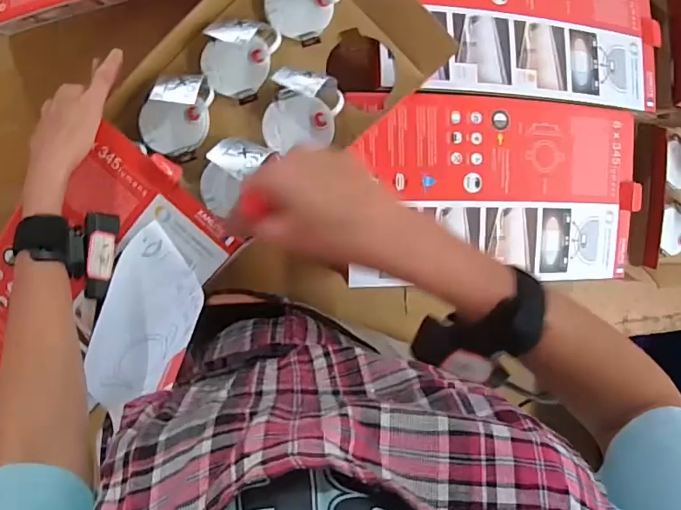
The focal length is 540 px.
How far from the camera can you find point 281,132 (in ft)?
1.47

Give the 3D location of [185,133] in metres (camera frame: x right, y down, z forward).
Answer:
(-0.132, -0.107, 0.444)

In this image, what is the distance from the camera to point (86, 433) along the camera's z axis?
1.086 ft

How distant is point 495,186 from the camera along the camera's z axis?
1.639 ft

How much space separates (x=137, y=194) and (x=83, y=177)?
0.07m

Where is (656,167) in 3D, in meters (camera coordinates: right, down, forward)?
(0.374, -0.107, 0.544)

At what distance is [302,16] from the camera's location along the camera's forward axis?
432mm

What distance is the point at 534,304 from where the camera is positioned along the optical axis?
0.31 meters

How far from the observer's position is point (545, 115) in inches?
19.32

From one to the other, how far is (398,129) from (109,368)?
33.6 cm

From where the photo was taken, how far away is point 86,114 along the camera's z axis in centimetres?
38.8

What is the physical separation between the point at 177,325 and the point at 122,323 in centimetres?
5.0

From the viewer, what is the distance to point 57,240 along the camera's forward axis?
13.48 inches

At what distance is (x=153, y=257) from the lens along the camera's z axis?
17.07 inches

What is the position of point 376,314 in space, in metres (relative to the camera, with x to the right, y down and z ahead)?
(0.039, 0.063, 0.568)

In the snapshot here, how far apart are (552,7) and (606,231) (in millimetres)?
236
